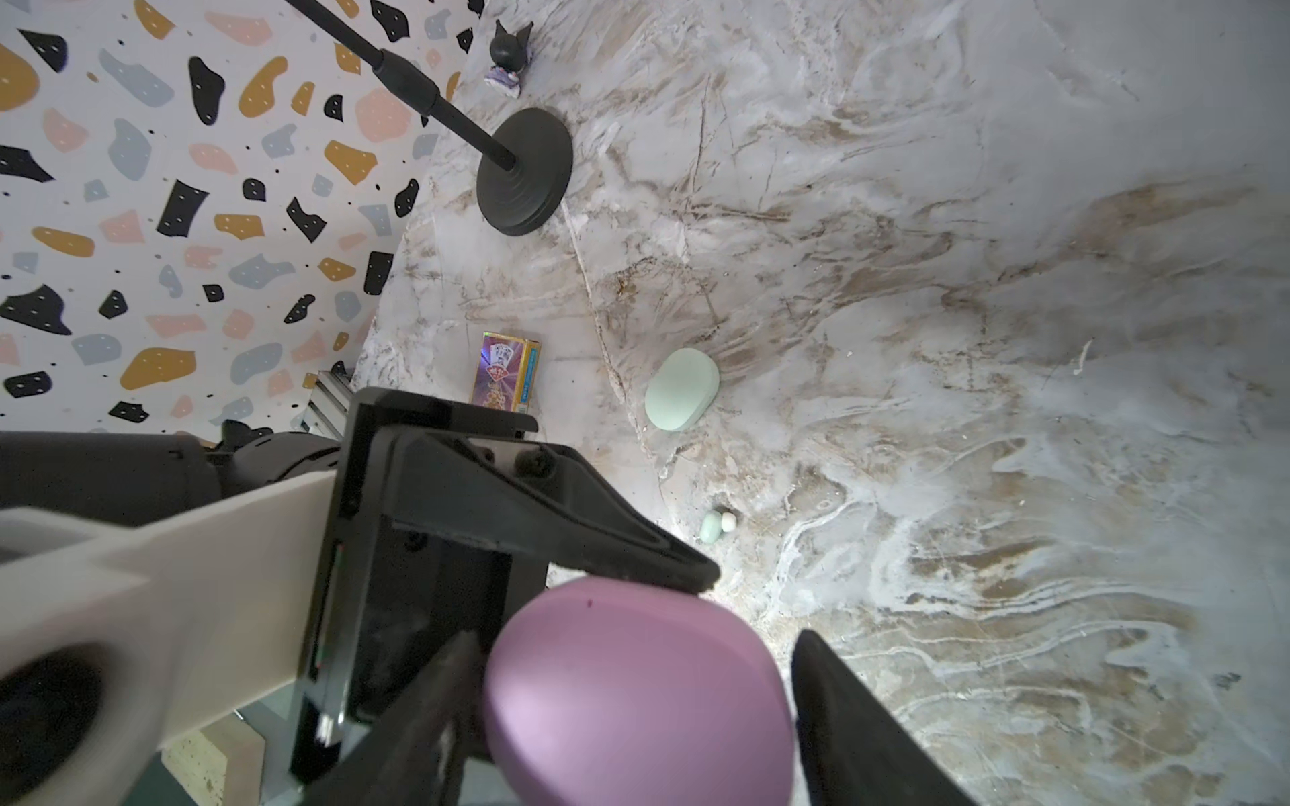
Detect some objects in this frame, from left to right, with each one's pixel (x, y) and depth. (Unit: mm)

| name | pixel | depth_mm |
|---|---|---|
| small black figurine | [510, 54] | 446 |
| black round-base stand | [518, 201] | 431 |

